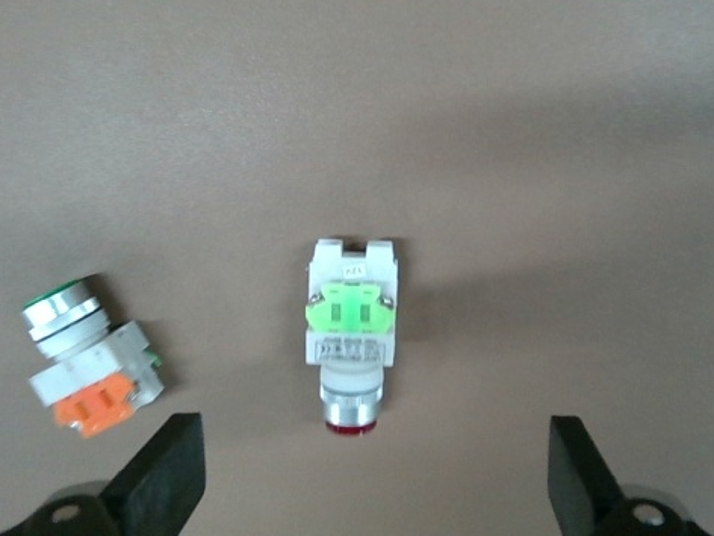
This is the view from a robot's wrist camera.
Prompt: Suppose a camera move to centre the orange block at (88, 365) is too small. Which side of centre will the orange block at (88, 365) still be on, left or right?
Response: left

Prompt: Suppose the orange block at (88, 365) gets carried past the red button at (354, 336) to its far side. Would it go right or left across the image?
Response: right

